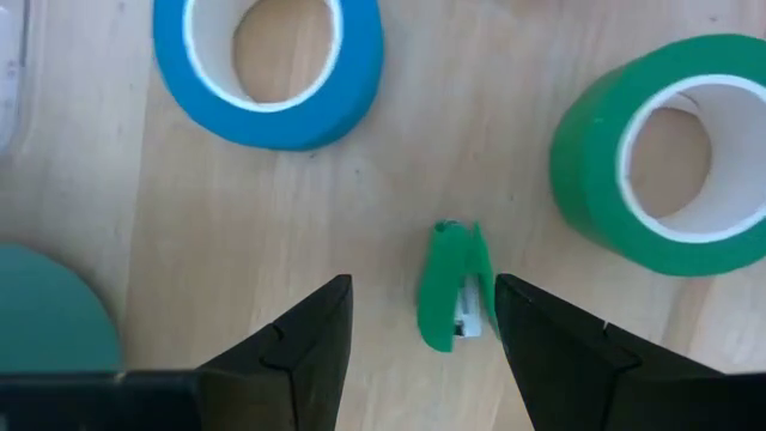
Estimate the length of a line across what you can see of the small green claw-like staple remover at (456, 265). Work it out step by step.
True size ≈ 3.5 cm
Edge pixels: (456, 220), (456, 335)
Size in pixels = 335 - 220 = 115 px
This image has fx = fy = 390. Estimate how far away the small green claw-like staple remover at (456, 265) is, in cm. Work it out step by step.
Depth = focal length · true size / size in pixels = 390 · 3.5 / 115 = 11.9 cm
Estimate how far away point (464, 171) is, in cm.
12.7
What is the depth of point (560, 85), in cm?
12.2
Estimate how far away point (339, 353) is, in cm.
8.7
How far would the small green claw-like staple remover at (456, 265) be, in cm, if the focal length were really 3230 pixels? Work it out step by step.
Depth = focal length · true size / size in pixels = 3230 · 3.5 / 115 = 98.3 cm
